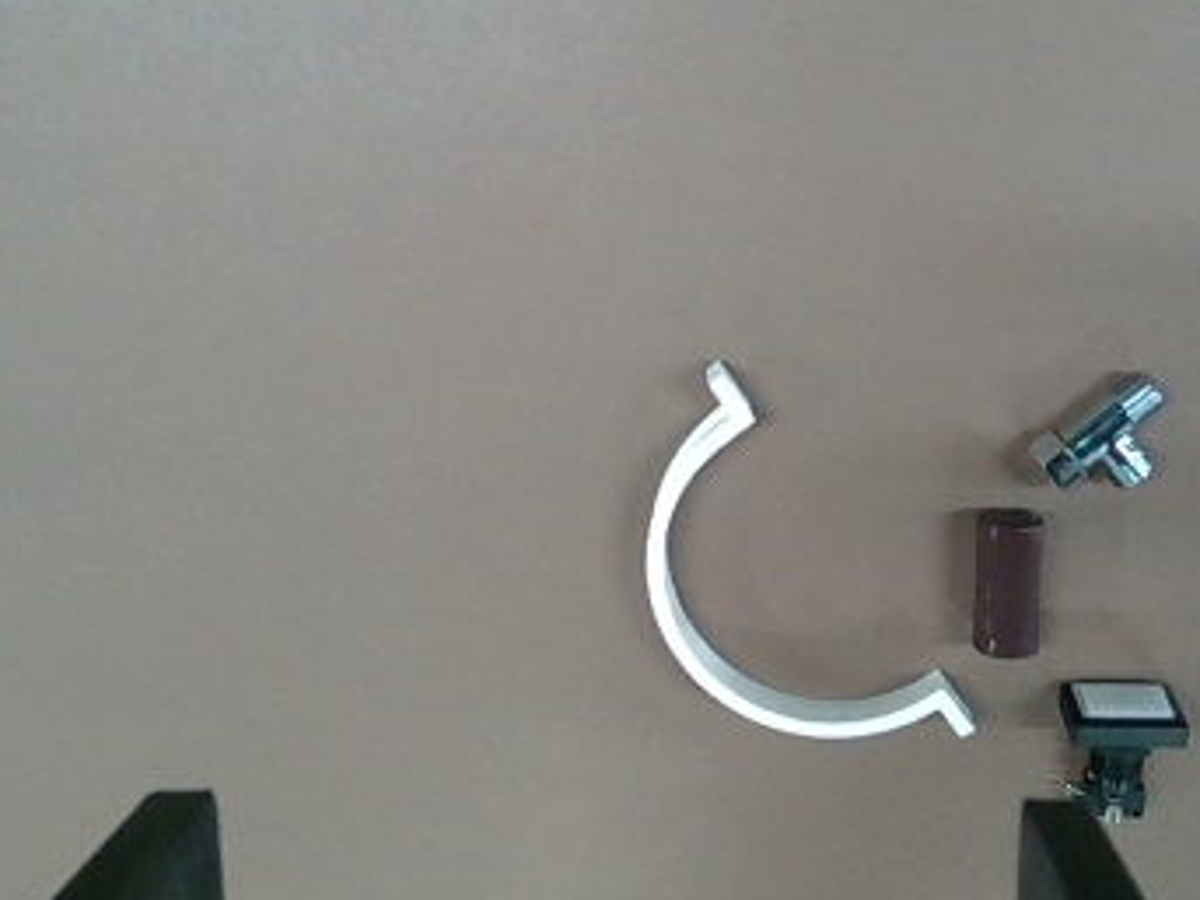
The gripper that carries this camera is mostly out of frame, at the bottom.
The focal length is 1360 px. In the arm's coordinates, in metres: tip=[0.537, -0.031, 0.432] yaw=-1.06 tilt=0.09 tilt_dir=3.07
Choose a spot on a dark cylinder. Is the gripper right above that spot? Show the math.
Dark cylinder: pixel (1009, 537)
Where the gripper would land: (728, 344)
Gap right in the picture: about 0.120 m
Gap up in the picture: about -0.082 m
Picture right, in the arm's axes = (cos(yaw), sin(yaw)) = (cos(-1.06), sin(-1.06)) = (0.489, -0.872)
Picture up, in the arm's axes = (-sin(yaw), cos(yaw)) = (0.872, 0.489)
Move = gap right * picture right + gap up * picture up = 0.120 * (0.489, -0.872) + (-0.082) * (0.872, 0.489) = (-0.013, -0.145) m
Goal = tip + move = (0.537, -0.031) + (-0.013, -0.145) = (0.524, -0.176) m
Distance to move = sqrt((-0.013)^2 + (-0.145)^2) = 0.146 m
Lined up (within 0.02 m)? 0.146 >= 0.02, so no
